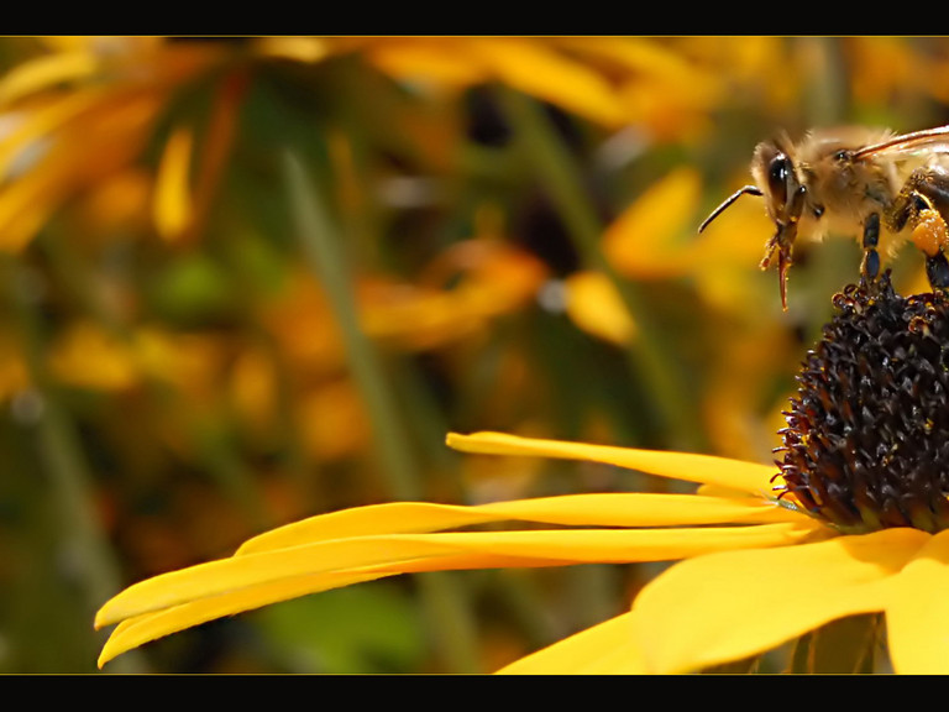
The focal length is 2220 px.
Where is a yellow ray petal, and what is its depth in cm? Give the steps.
Position in the image: (436, 544)
Edge pixels: (100, 608), (807, 529)
Apparent size = √((807 - 100)² + (608 - 529)²) = 711 px
True size ≈ 2.6 cm
Distance from the camera = focal length · true size / apparent size = 2220 · 2.6 / 711 = 8.1 cm
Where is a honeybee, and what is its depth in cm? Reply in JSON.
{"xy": [897, 198], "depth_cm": 10.4}
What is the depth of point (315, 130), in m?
0.142
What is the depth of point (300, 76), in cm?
14.5
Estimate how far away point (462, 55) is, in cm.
15.4
